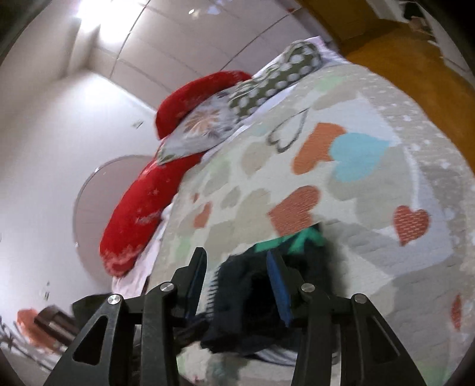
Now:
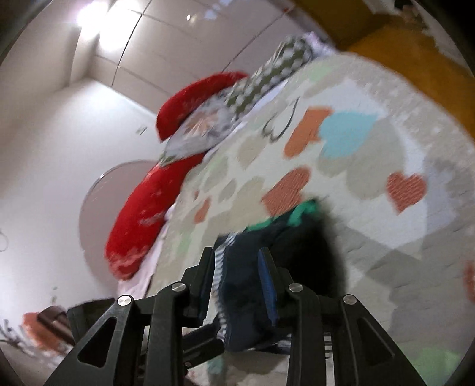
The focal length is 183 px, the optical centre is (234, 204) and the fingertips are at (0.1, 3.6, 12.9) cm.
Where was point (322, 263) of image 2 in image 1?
[328, 286]
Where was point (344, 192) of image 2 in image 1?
[353, 219]
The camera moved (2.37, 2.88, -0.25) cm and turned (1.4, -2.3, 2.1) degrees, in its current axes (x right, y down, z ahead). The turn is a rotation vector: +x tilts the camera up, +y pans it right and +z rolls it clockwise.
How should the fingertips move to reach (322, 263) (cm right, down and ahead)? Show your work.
Match in image 1: (328, 286)
Lens distortion: too large to triangulate
Depth by eye ≈ 15.3 cm
Right of the camera ≈ 8.4 cm
Down from the camera ≈ 5.6 cm
Offset = (right, down, depth) - fingertips = (8.4, 5.6, 15.3) - (0.1, 3.6, 12.9) = (8.3, 2.0, 2.4) cm
Would the fingertips close on that exact spot? no
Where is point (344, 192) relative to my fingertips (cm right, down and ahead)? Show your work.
Match in image 1: (353, 219)
Lens distortion: too large to triangulate
Depth by eye ≈ 17.4 cm
Right of the camera ≈ 12.0 cm
Down from the camera ≈ -1.3 cm
Offset = (right, down, depth) - fingertips = (12.0, -1.3, 17.4) - (0.1, 3.6, 12.9) = (11.9, -4.9, 4.5) cm
Would the fingertips close on that exact spot? no
